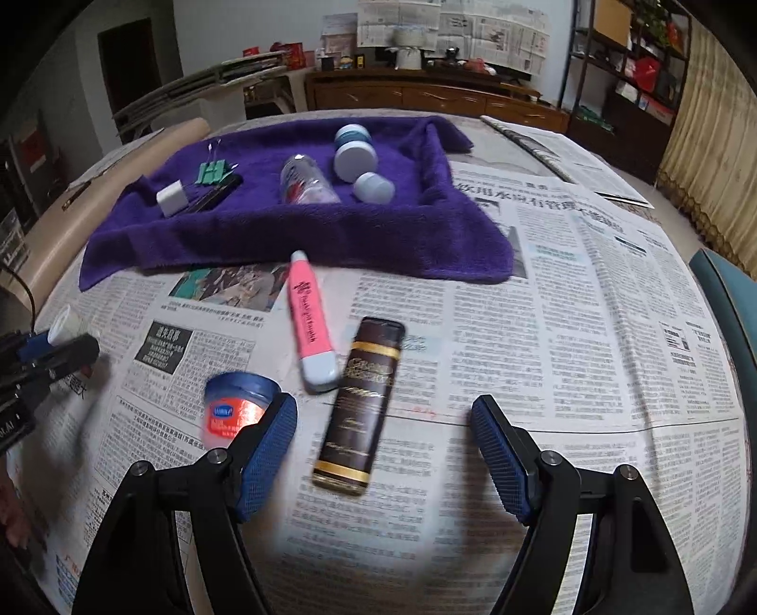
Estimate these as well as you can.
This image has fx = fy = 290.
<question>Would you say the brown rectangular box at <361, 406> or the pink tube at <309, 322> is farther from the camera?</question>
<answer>the pink tube</answer>
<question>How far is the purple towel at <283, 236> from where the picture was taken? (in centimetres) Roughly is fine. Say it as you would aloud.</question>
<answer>sixteen centimetres</answer>
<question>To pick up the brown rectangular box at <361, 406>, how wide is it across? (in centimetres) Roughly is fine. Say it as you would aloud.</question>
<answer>two centimetres</answer>
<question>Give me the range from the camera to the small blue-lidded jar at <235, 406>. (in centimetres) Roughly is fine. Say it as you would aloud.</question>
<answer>ten centimetres</answer>
